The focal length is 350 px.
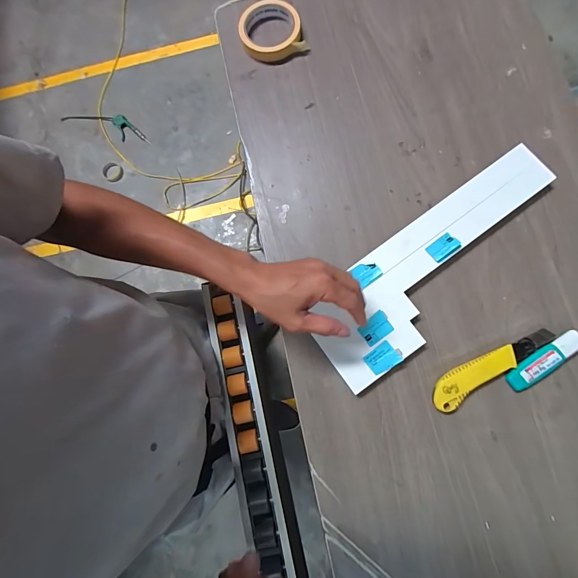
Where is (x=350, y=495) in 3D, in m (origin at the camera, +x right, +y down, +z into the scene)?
(0.078, 0.258, 0.442)

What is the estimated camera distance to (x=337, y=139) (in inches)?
20.68

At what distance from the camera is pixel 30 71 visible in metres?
1.790

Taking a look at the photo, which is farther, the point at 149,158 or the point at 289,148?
the point at 149,158

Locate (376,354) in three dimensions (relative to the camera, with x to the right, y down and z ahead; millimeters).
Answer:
(114, 84, 451)

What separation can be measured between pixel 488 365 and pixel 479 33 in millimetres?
513

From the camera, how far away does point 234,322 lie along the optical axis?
0.509 m

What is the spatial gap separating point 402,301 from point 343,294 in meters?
0.128

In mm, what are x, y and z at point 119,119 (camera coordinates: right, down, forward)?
(-773, -779, 1594)

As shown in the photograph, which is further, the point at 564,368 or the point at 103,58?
the point at 103,58

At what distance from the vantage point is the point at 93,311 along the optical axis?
0.282 m

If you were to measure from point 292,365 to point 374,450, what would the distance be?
0.490 ft

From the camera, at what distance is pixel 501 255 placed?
1.557 ft

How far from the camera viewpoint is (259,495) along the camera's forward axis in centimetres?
46.2

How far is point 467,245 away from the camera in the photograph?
18.46 inches

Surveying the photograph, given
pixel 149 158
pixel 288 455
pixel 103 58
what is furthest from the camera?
pixel 103 58

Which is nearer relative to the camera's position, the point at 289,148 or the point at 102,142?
the point at 289,148

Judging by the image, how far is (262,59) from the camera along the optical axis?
56.1 cm

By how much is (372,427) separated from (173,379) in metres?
0.261

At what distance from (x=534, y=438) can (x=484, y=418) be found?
6.3 cm

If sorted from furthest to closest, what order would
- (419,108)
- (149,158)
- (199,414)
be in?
(149,158) > (419,108) > (199,414)

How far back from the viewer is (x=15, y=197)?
283 millimetres

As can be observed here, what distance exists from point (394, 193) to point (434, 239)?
0.308 feet
